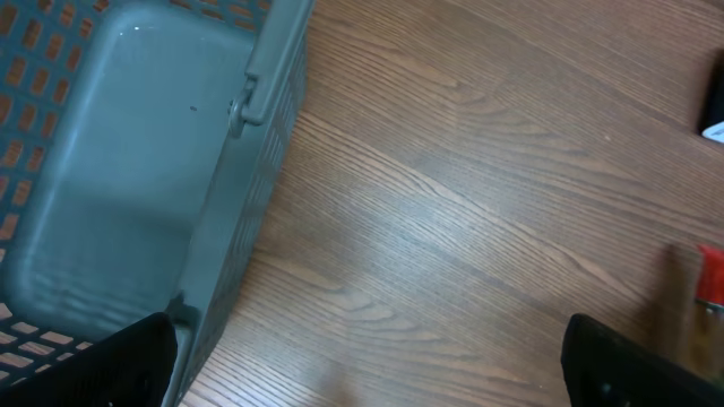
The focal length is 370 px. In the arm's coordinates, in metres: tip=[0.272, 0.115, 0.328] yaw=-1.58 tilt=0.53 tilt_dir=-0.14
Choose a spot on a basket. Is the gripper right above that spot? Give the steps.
Basket: at (152, 86)
Where the gripper would land: (340, 252)
Gap right in the picture ≈ -0.217 m
Gap up in the picture ≈ 0.185 m
Picture right, in the arm's axes = (cos(yaw), sin(yaw)) = (cos(-1.58), sin(-1.58)) = (-0.009, -1.000)
Picture up, in the arm's axes = (-sin(yaw), cos(yaw)) = (1.000, -0.009)
Move = gap right * picture right + gap up * picture up = -0.217 * (-0.009, -1.000) + 0.185 * (1.000, -0.009) = (0.187, 0.215) m
New position = tip + move = (0.272, 0.115) + (0.187, 0.215) = (0.459, 0.330) m
Distance to move = sqrt(0.187^2 + 0.215^2) = 0.285 m
Lined up (within 0.02 m)? 0.285 >= 0.02, so no
